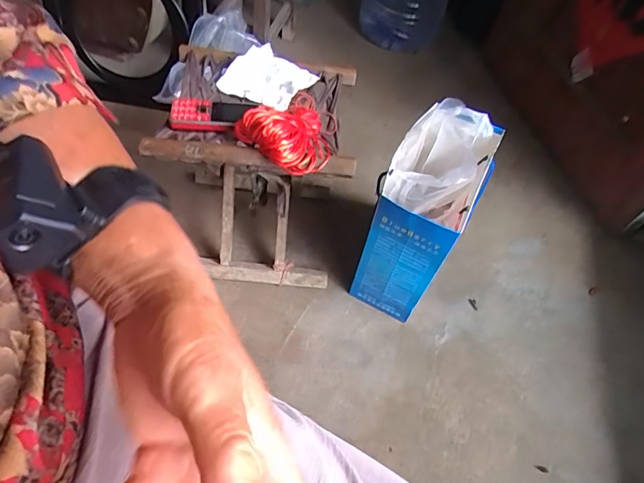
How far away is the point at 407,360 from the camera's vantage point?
76.6 centimetres

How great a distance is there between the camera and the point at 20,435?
20.8 centimetres

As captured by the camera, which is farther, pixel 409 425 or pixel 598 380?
pixel 598 380

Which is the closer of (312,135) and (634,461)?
(312,135)

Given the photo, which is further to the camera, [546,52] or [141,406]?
[546,52]

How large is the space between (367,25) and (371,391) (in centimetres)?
115.9

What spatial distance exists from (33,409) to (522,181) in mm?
1079

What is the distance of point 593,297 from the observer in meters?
0.867

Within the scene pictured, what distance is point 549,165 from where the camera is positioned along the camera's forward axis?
1109 mm

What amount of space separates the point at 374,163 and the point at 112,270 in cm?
89.7

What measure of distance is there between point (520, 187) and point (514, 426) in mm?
567

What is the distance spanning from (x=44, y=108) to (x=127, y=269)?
0.113 metres

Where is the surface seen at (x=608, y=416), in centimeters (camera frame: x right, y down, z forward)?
(47.9, 29.3, 73.6)

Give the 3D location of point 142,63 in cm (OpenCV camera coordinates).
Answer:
(-51.3, -51.0, 125.8)

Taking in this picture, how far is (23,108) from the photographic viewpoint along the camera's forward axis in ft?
0.809

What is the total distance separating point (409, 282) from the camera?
0.701 meters

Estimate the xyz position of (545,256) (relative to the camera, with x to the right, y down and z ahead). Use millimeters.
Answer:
(474, 31, 932)

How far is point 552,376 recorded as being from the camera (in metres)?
0.767

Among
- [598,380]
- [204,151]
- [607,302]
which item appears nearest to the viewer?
[204,151]

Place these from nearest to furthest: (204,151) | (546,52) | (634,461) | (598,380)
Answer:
1. (204,151)
2. (634,461)
3. (598,380)
4. (546,52)

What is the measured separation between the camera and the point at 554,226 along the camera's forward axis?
97.7 cm

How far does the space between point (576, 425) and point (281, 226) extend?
0.592 m

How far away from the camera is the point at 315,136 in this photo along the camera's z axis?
616mm
